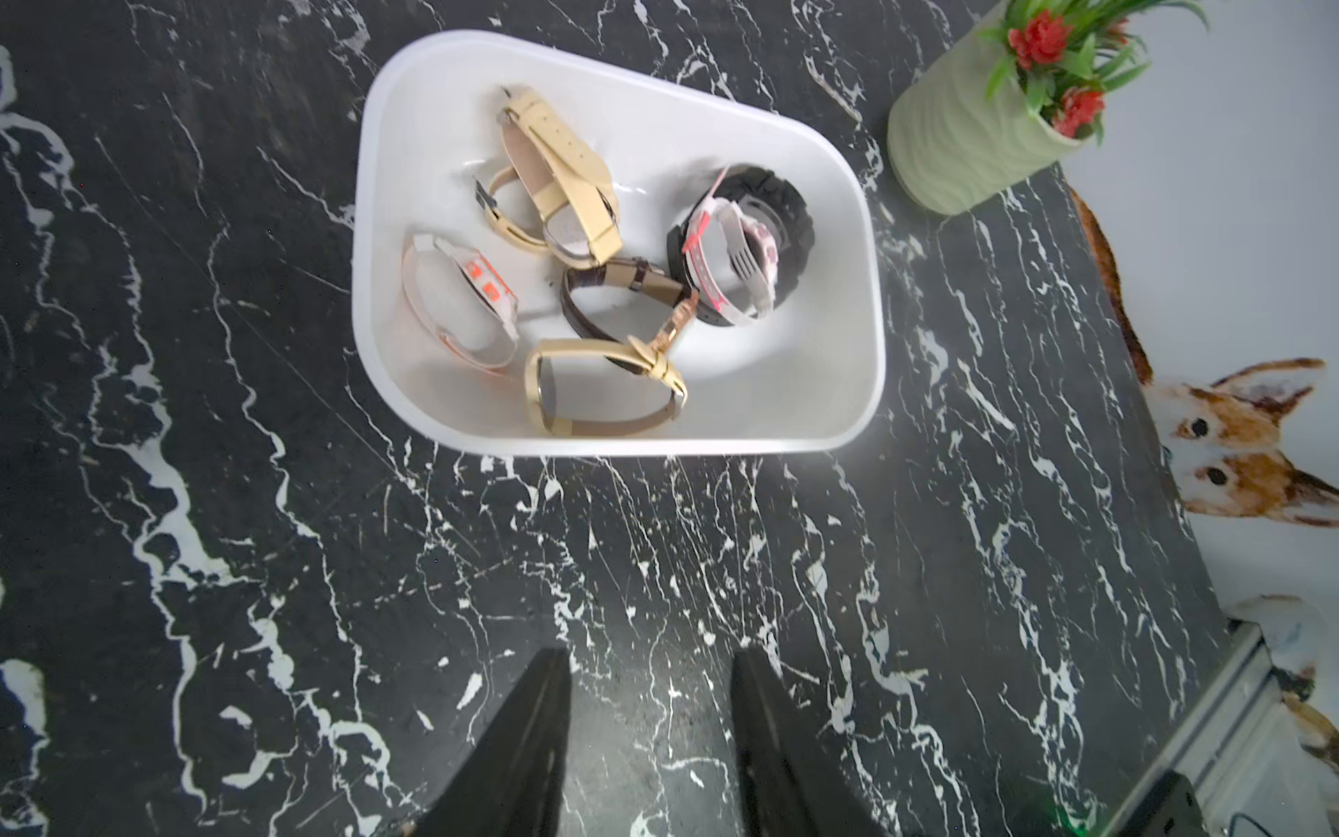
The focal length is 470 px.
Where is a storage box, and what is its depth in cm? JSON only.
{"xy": [833, 406], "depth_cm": 25.2}
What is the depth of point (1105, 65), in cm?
26.1
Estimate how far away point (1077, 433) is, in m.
0.398
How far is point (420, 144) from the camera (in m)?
0.205
